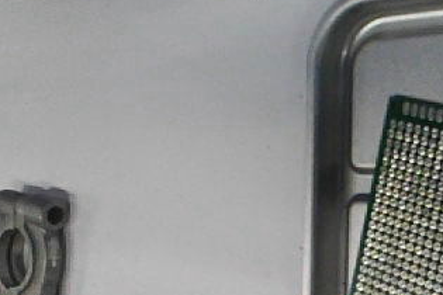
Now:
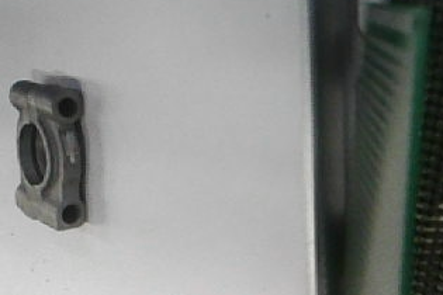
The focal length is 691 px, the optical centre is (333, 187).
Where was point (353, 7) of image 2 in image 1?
[346, 147]
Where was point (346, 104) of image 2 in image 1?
[338, 221]
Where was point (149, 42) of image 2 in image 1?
[148, 162]
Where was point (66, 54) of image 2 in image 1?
[57, 167]
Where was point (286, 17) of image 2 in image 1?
[284, 149]
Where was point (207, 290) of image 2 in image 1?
out of view
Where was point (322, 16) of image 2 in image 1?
[322, 151]
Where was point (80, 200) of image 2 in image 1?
out of view
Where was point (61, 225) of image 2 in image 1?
out of view
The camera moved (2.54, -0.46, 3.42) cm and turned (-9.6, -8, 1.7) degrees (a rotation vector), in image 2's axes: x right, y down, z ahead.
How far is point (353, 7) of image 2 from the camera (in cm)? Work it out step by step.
Same point in image 1: (346, 147)
Lens distortion: small
Without the rotation = (346, 147) rotated by (9.6, 8, -1.7) degrees = (442, 25)
Parallax in x = 442 - 353 = 89 px
Pixels from centre = 442 - 333 = 109 px
Depth = (focal length * move right - pixels from centre * move ahead) / parallax = (691 * 2.54 - 109 * 3.42) / 89 = (1755.14 - 372.78) / 89 = 1382.36 / 89 = 15.5 cm
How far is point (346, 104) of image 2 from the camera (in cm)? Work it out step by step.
Same point in image 1: (338, 221)
Lens distortion: small
Without the rotation = (338, 221) rotated by (9.6, 8, -1.7) degrees = (435, 103)
Parallax in x = 435 - 346 = 89 px
Pixels from centre = 435 - 333 = 102 px
Depth = (focal length * move right - pixels from centre * move ahead) / parallax = (691 * 2.54 - 102 * 3.42) / 89 = (1755.14 - 348.84) / 89 = 1406.3 / 89 = 15.8 cm
